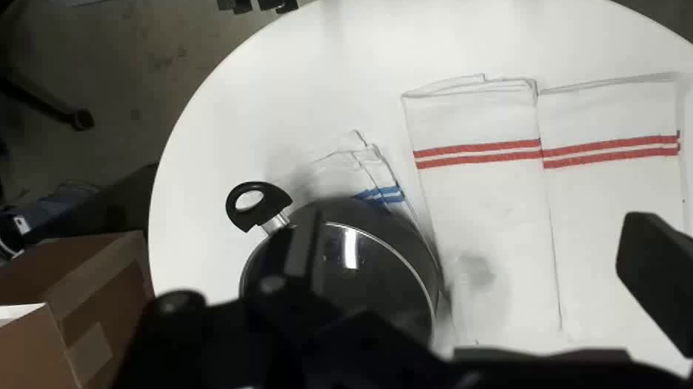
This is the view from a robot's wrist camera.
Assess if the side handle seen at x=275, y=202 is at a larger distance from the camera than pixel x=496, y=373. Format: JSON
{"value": true}

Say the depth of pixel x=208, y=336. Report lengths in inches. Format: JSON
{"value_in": 4.1}

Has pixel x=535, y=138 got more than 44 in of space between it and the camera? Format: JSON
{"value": false}

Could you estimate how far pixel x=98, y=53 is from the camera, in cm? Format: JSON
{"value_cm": 160.0}

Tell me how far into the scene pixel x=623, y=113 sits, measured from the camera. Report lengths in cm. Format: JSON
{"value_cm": 58.1}

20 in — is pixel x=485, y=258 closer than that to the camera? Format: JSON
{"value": false}

